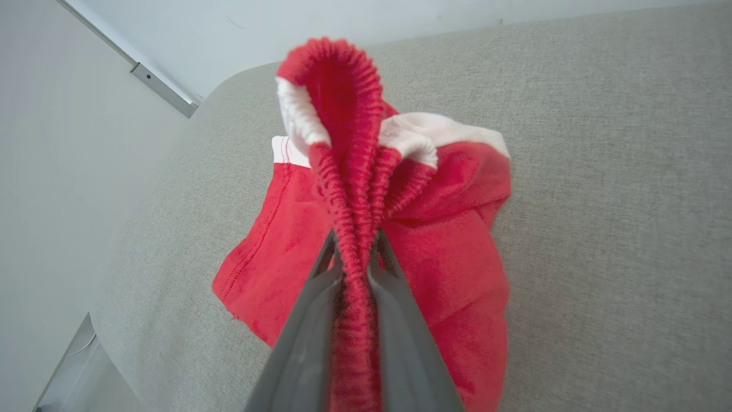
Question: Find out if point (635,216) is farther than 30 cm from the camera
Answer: no

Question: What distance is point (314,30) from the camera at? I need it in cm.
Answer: Somewhere near 51.7 cm.

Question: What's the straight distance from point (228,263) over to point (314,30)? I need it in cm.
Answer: Just about 48.5 cm.

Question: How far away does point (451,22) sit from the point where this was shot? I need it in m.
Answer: It's roughly 0.410 m from the lens.

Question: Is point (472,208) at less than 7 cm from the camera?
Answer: no

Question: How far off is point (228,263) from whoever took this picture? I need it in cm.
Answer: Roughly 20.6 cm from the viewpoint.

